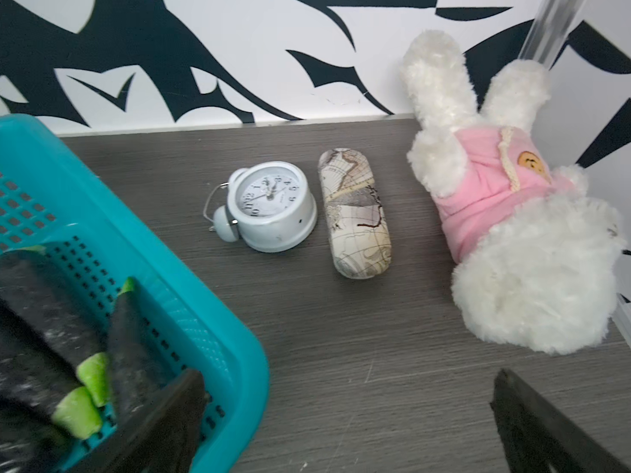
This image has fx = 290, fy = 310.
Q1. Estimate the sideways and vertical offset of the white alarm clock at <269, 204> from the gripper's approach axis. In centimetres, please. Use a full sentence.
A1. To line the gripper up with the white alarm clock at <269, 204> in its own frame, it should move 9.2cm left and 3.1cm down.

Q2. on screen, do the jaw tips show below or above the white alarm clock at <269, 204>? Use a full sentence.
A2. The jaw tips appear below the white alarm clock at <269, 204> in the photo.

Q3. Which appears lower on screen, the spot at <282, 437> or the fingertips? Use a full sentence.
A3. The spot at <282, 437> is lower in the picture.

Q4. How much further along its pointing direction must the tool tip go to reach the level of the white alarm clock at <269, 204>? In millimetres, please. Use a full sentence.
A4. Depth-wise, along the approach, the white alarm clock at <269, 204> lies in front of the fingers by 203mm.

